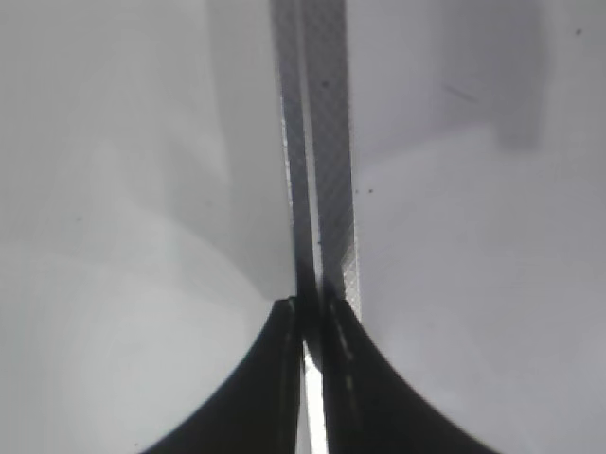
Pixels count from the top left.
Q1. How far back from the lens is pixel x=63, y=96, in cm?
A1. Roughly 14.2 cm.

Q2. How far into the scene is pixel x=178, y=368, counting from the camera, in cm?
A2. Roughly 16.6 cm.

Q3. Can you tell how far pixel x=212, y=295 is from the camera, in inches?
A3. Roughly 6.3 in.

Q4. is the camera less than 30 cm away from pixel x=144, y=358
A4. Yes.

